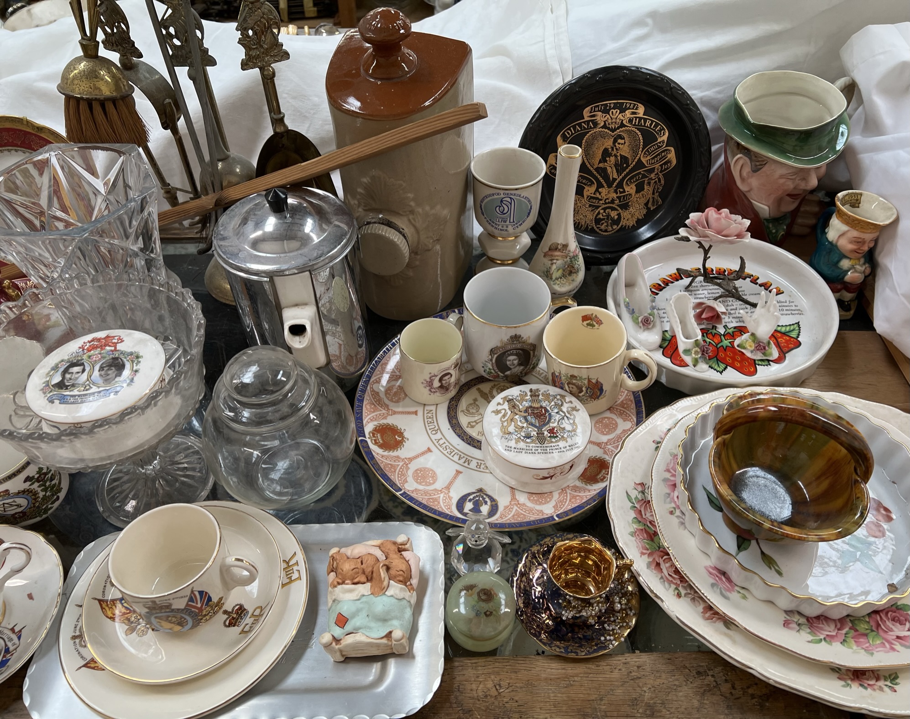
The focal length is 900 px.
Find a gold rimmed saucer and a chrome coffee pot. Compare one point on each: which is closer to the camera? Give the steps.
Gold rimmed saucer: at (210, 612), depth ~ 64.5 cm
Chrome coffee pot: at (296, 275), depth ~ 71.0 cm
Comparison: 64.5 < 71.0
Closer to the camera: gold rimmed saucer
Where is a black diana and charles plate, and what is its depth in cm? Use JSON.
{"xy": [622, 157], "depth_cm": 91.5}
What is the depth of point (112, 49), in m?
0.780
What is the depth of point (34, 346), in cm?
71.7
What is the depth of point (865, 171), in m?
0.898
